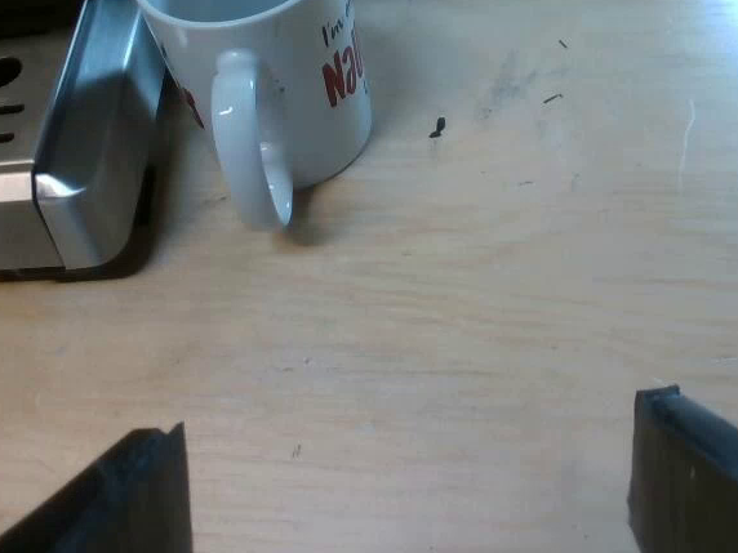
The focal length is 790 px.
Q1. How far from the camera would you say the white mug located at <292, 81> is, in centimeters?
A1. around 30.7 cm

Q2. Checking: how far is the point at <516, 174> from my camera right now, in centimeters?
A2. around 34.8 cm

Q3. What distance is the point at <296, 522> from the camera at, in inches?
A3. around 10.9 in

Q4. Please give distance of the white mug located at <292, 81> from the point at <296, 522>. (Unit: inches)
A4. around 6.5 in

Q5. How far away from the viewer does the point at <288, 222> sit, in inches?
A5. around 12.7 in

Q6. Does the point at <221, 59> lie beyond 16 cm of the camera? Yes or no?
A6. yes

